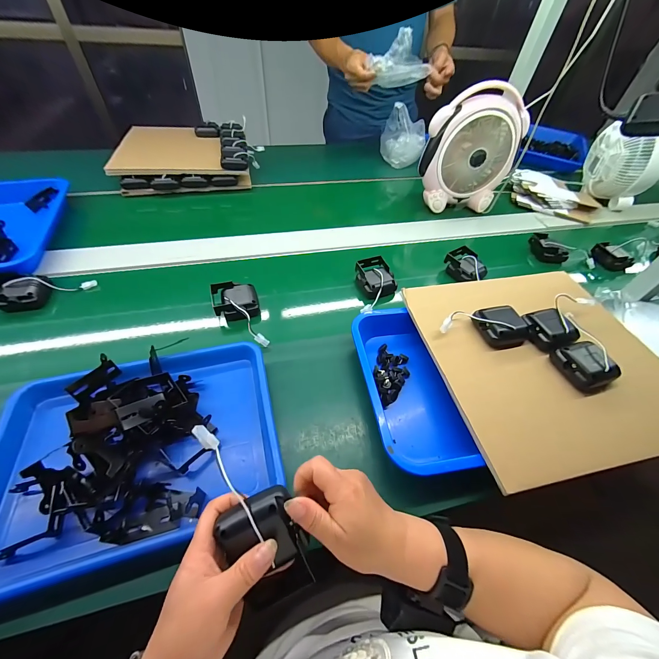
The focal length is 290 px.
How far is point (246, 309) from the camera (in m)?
0.503
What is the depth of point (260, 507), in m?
0.245
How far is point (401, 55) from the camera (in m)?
0.766
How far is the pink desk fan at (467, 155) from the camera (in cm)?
74.7
